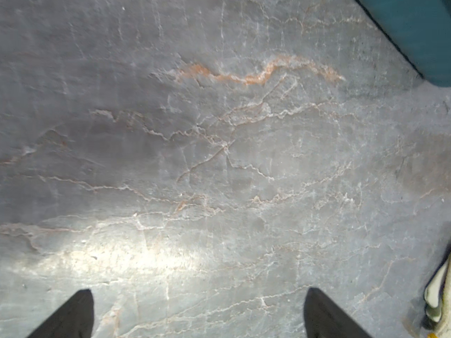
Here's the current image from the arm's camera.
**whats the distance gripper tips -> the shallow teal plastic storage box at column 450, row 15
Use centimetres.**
~27.2 centimetres

